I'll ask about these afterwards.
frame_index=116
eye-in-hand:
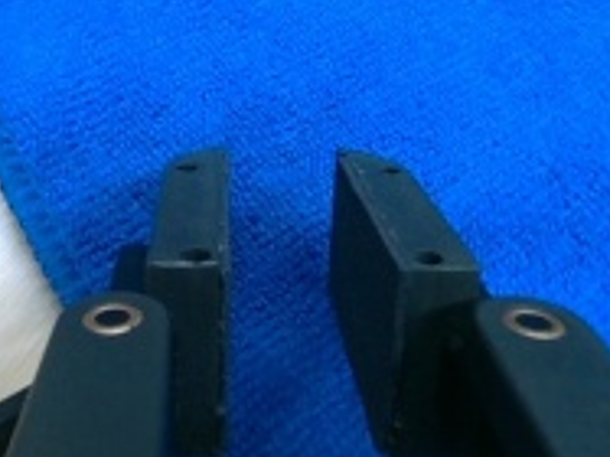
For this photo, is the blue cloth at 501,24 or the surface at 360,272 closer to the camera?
The surface at 360,272.

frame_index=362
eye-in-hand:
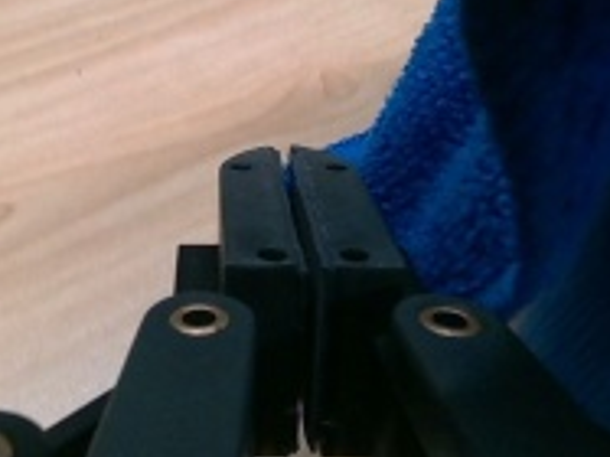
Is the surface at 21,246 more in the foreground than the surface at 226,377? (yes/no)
No.

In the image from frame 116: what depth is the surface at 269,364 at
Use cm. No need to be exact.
11 cm.

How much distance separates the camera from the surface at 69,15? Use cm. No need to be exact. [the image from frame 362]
23 cm.

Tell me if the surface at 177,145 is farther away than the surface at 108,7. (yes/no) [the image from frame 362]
No.

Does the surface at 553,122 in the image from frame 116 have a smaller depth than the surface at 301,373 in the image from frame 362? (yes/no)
No.

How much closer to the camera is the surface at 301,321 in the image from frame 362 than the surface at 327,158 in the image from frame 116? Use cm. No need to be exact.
6 cm.

